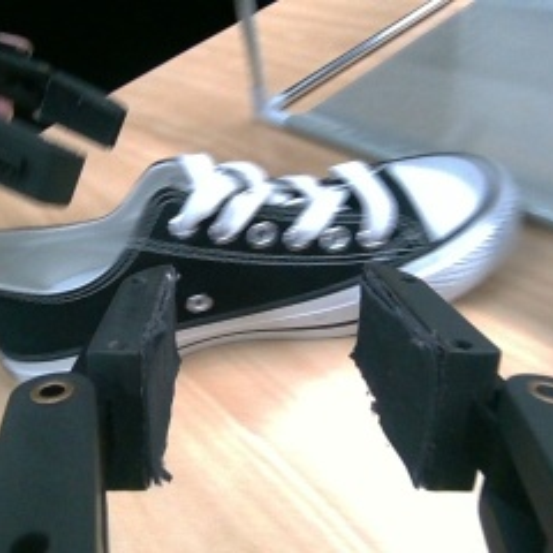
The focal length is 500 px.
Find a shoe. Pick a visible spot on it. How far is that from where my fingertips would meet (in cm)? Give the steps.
Where the fingertips would meet: pixel (264, 305), depth ≈ 11.2 cm
Shoe: pixel (268, 243), depth ≈ 20.6 cm
Forward = object depth - fingertip depth = 20.6 - 11.2 = 9.4 cm
Right of the fingertips ≈ 0.9 cm
Down from the fingertips ≈ -2.0 cm
Distance = √(forward² + right² + down²) = √(9.4² + 0.9² + (-2.0)²) = 9.7 cm
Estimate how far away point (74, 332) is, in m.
0.218
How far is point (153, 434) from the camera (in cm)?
7.9
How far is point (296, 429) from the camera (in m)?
0.208
